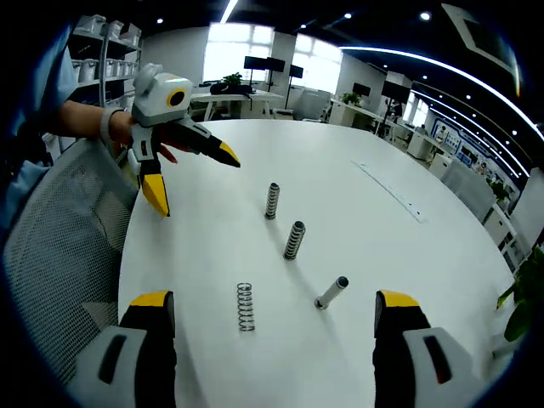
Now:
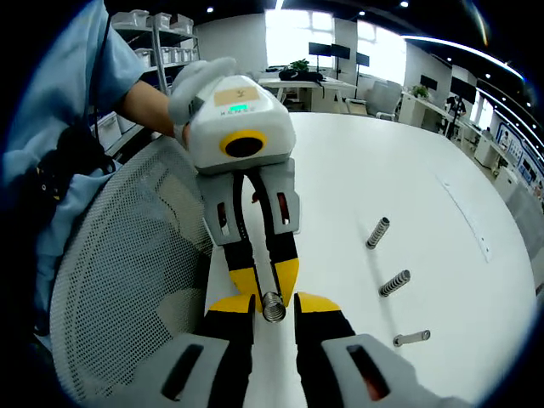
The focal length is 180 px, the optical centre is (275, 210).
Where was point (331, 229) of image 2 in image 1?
[231, 208]
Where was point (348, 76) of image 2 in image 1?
[279, 89]
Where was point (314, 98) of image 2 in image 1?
[243, 111]
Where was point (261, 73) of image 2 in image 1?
[194, 88]
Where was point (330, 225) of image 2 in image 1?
[231, 206]
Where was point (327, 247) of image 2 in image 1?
[227, 224]
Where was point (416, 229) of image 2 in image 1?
[325, 202]
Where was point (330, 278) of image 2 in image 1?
[230, 250]
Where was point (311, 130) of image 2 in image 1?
[226, 134]
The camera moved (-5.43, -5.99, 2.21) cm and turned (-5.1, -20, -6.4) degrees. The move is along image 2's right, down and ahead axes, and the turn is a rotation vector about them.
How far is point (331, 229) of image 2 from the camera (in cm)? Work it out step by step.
Same point in image 1: (231, 208)
Lens distortion: small
Without the rotation = (231, 208) rotated by (5.1, 20, 6.4) degrees = (296, 191)
Parallax in y = 191 - 229 = -38 px
Pixels from centre = 191 - 210 = -19 px
Depth = (focal length * move down - pixels from centre * move ahead) / parallax = (180 * (-5.99) - (-19) * 2.21) / (-38) = (-1078.2 - (-41.99)) / (-38) = -1036.21 / (-38) = 27.3 cm
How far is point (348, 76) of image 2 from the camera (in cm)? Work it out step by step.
Same point in image 1: (279, 89)
Lens distortion: too large to triangulate
Estimated depth: about 328.2 cm
